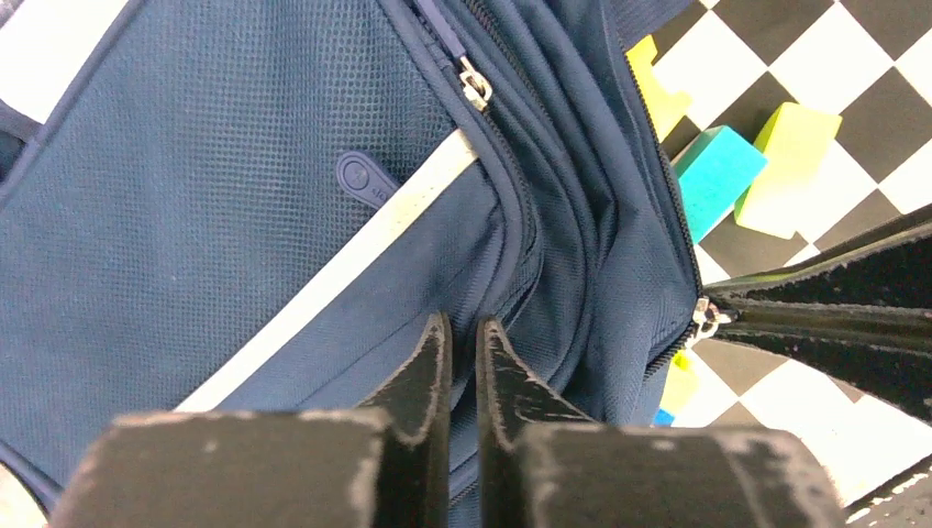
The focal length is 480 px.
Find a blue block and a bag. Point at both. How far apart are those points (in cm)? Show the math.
Blue block: at (720, 164), depth ≈ 19.8 cm
Bag: at (228, 279), depth ≈ 15.2 cm
Difference across the image ≈ 18.8 cm
Depth difference = 19.8 - 15.2 = 4.6 cm
Distance = sqrt(difference across the image^2 + depth difference^2) = sqrt(18.8^2 + 4.6^2) = 19.4 cm
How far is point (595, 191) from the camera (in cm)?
13.5
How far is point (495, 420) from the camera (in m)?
0.07
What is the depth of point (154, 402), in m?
0.17
